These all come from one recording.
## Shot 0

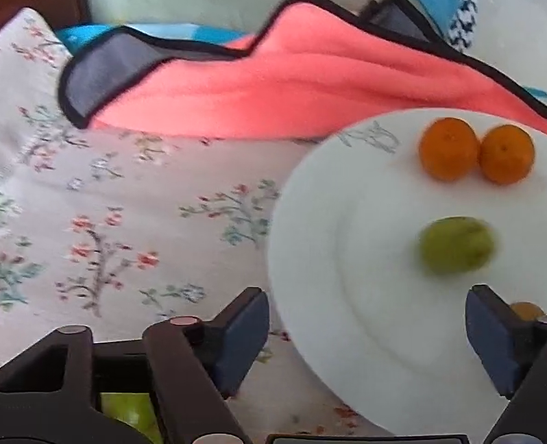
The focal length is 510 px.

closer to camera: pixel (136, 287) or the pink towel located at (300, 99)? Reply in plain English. Of the two, pixel (136, 287) and the pink towel located at (300, 99), the one nearest the camera is pixel (136, 287).
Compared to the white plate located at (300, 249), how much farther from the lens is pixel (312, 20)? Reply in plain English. Relative to the white plate located at (300, 249), pixel (312, 20) is further back by 2.6 inches.
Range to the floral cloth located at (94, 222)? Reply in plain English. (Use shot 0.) The estimated depth of the floral cloth located at (94, 222) from the camera is 10.2 inches.
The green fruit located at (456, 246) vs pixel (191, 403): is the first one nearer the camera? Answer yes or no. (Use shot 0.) no
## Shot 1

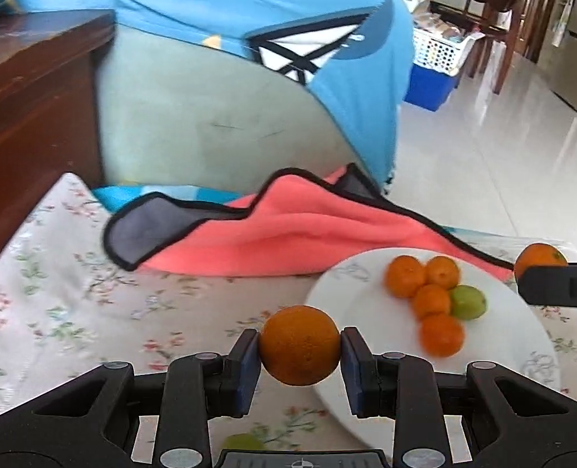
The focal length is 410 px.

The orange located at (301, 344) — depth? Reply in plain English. In this image, the depth of the orange located at (301, 344) is roughly 5.2 inches.
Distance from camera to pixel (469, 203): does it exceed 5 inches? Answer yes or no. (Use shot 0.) yes
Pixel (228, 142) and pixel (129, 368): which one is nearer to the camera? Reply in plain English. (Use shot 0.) Of pixel (129, 368) and pixel (228, 142), the one nearer the lens is pixel (129, 368).
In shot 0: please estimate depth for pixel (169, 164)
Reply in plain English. Looking through the camera, pixel (169, 164) is about 11.3 inches away.
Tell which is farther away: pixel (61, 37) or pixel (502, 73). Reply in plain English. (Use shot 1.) Of pixel (61, 37) and pixel (502, 73), the more distant from the viewpoint is pixel (502, 73).
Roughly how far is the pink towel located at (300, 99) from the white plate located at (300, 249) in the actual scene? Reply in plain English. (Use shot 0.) Measured point to point, the pink towel located at (300, 99) and the white plate located at (300, 249) are 4.0 inches apart.
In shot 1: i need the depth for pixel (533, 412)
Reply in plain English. Pixel (533, 412) is at a depth of 2.8 inches.
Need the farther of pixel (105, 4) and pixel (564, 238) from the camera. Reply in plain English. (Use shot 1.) When pixel (105, 4) and pixel (564, 238) are compared by camera distance, the farther is pixel (564, 238).
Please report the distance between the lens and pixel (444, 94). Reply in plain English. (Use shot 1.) Looking through the camera, pixel (444, 94) is about 66.2 inches away.
